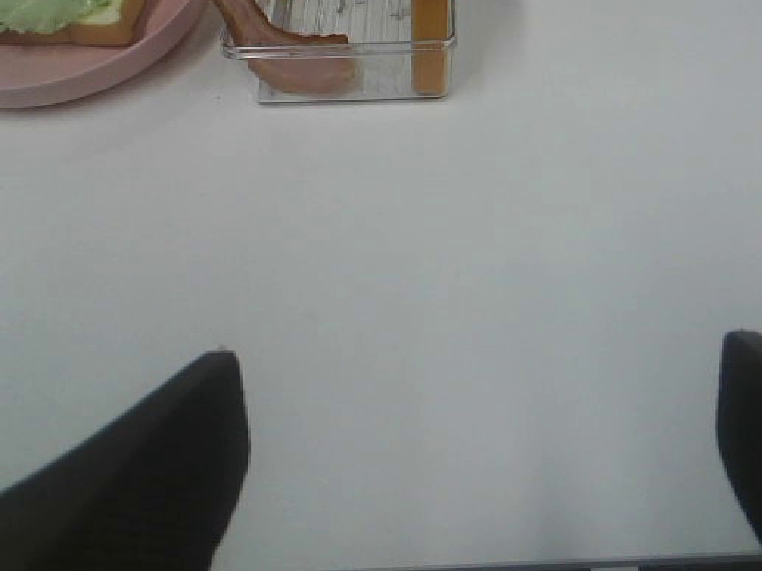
Is the gripper currently to the right of the slice near (x=112, y=16), so that it must move left? Reply YES or NO. YES
In the approach direction, what's the distance between the fingertips and the slice near (x=112, y=16)? 37.6 cm
In the wrist camera, up or down from the end effector centerline, how far is the slice near (x=112, y=16)? up: 1.4 cm
